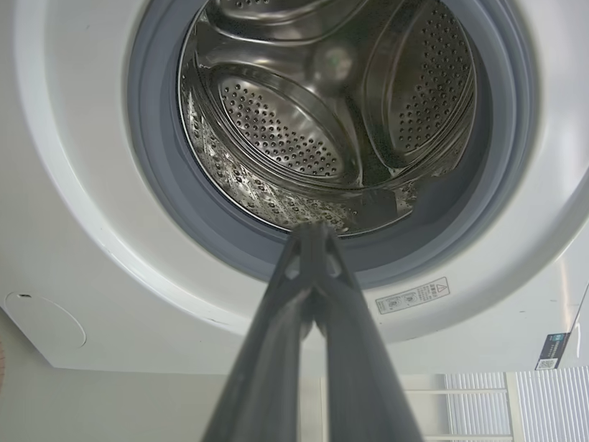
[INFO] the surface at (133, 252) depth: 0.41 meters
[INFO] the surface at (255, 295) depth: 0.43 meters
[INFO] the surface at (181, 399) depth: 0.93 meters
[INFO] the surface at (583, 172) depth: 0.28 meters
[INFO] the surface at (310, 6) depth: 0.58 meters
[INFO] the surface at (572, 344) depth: 0.38 meters
